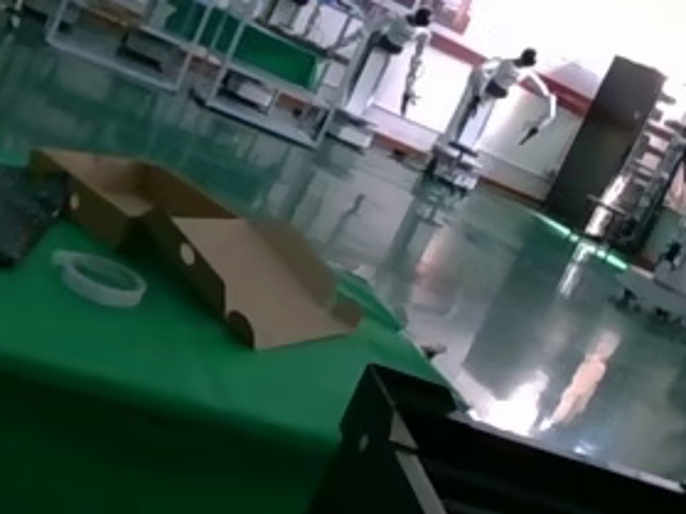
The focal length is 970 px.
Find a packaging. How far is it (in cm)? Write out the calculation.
Location: (254, 269)
Edge pixels: (78, 152), (340, 335)
Span in the image = √((340 − 78)² + (335 − 152)²) = 320 px
True span ≈ 42.5 cm
Distance from the camera = focal length × true span ÷ span in the image = 970 × 42.5 ÷ 320 = 128.8 cm
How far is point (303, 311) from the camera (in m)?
1.20
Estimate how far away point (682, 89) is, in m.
8.33
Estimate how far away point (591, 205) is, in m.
8.14
